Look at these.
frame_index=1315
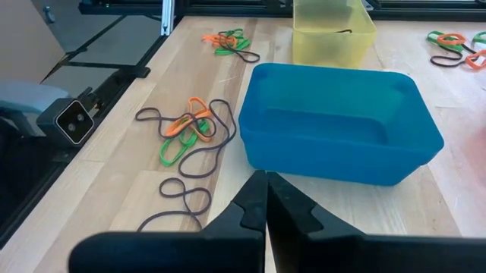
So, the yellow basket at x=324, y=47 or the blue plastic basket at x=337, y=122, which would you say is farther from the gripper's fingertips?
the yellow basket
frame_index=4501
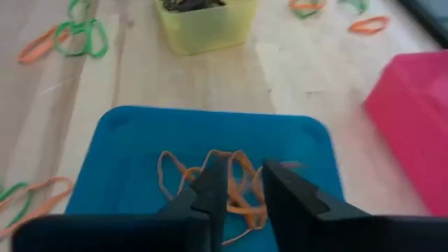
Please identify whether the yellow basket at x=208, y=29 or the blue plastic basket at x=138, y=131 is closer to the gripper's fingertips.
the blue plastic basket
